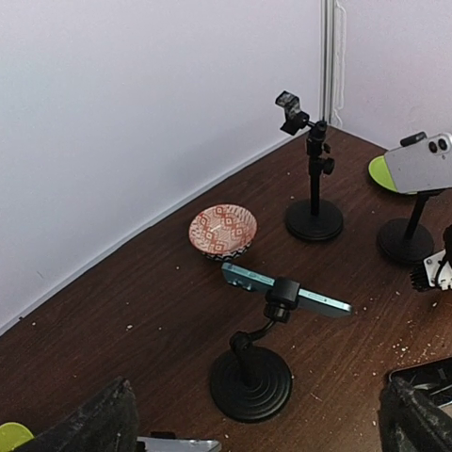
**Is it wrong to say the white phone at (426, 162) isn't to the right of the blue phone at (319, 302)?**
yes

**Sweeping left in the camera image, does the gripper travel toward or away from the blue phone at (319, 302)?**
away from

